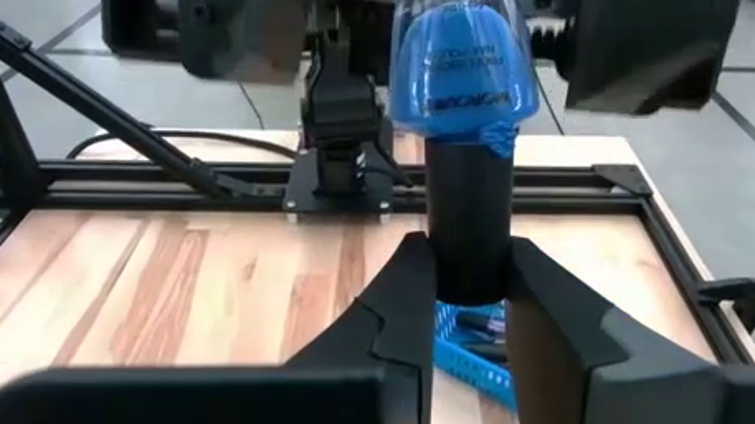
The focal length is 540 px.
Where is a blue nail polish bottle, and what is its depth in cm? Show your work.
Position in the image: (461, 56)
Edges: (392, 45), (531, 54)
Size in pixels = sqrt((531 - 392)^2 + (54 - 45)^2) = 139 px
Actual size ≈ 2.2 cm
Distance from the camera = focal length * actual size / size in pixels = 540 * 2.2 / 139 = 8.5 cm
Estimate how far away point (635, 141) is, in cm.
243.5
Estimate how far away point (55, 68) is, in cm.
52.8
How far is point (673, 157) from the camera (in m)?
2.336
